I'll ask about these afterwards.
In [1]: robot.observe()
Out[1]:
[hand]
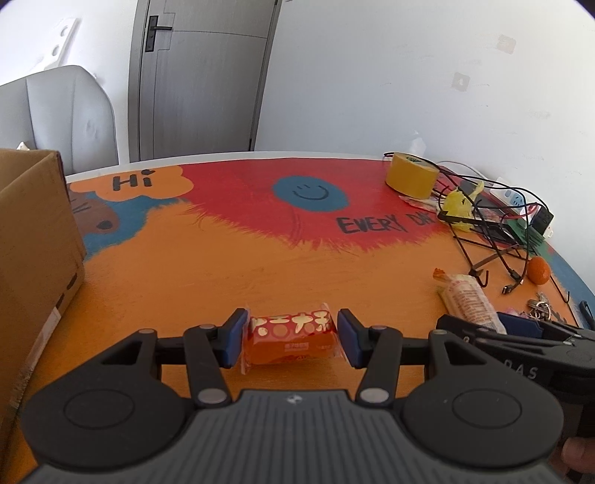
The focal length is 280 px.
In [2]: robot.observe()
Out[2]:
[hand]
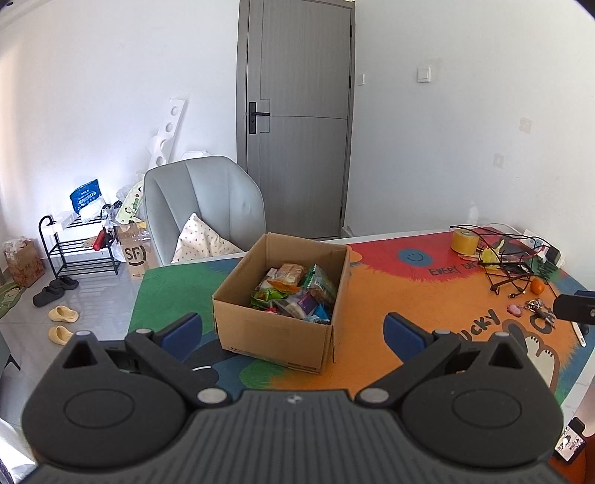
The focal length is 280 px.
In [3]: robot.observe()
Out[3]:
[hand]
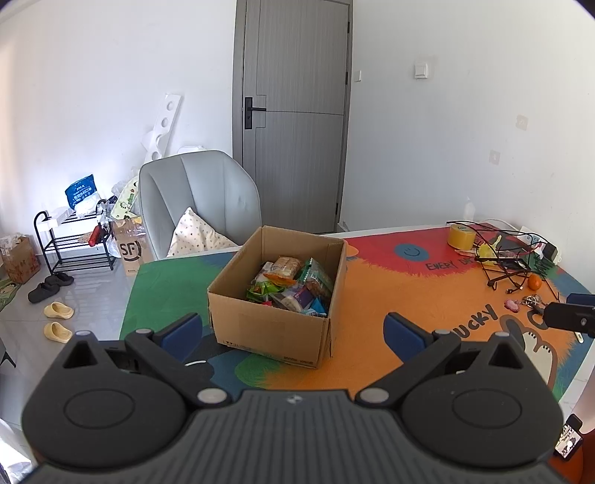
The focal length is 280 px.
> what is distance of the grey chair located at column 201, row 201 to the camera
around 982 millimeters
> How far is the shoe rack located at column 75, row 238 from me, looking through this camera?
around 1674 millimeters
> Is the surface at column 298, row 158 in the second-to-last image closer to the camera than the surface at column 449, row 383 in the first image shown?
no
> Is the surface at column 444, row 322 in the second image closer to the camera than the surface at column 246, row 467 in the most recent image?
no
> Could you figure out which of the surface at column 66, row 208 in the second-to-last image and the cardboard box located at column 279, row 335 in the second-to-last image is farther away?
the surface at column 66, row 208 in the second-to-last image
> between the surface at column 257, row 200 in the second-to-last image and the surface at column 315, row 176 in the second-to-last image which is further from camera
the surface at column 315, row 176 in the second-to-last image
